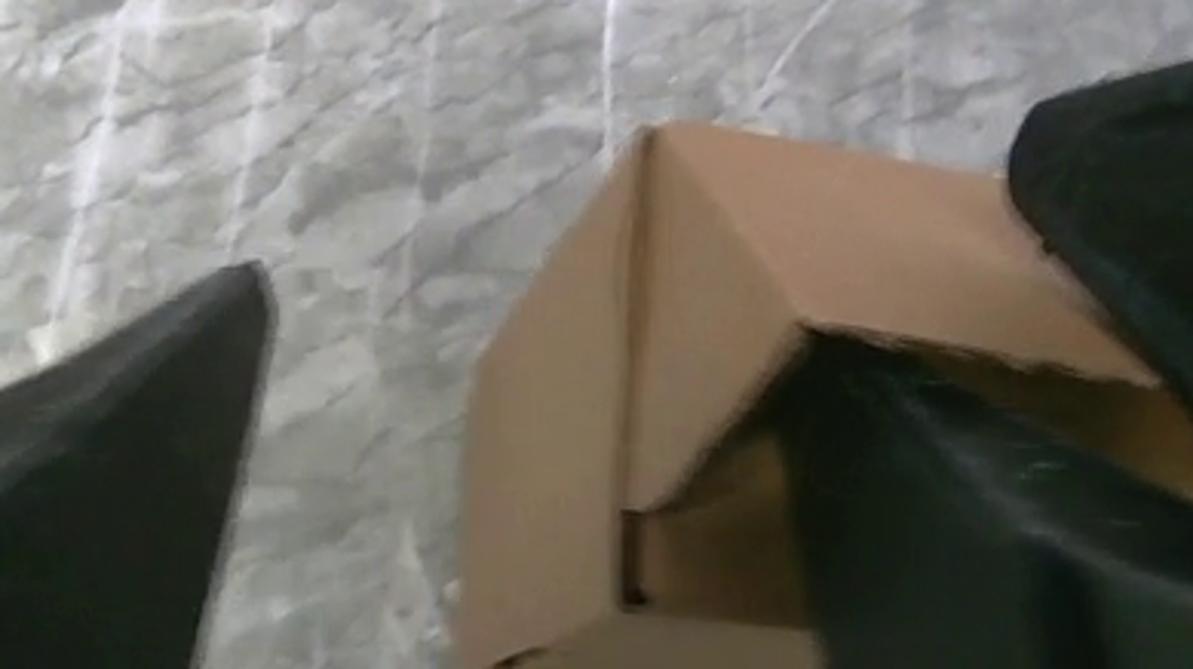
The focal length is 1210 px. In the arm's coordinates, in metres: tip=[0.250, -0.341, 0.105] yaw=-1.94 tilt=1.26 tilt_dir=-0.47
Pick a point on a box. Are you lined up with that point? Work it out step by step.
Box: at (633, 434)
Spot straight below the gripper: (402, 417)
Error right in the picture ≈ 0.016 m
Error up in the picture ≈ -0.015 m
Picture right, in the arm's axes = (cos(yaw), sin(yaw)) = (cos(-1.94), sin(-1.94)) = (-0.361, -0.933)
Picture up, in the arm's axes = (-sin(yaw), cos(yaw)) = (0.933, -0.361)
Move = error right × picture right + error up × picture up = 0.016 × (-0.361, -0.933) + (-0.015) × (0.933, -0.361) = (-0.020, -0.010) m
Goal = tip + move = (0.250, -0.341) + (-0.020, -0.010) = (0.230, -0.351) m
Distance to move = √((-0.020)² + (-0.010)²) = 0.022 m
Lined up (within 0.02 m)? 0.022 ≥ 0.02, so no
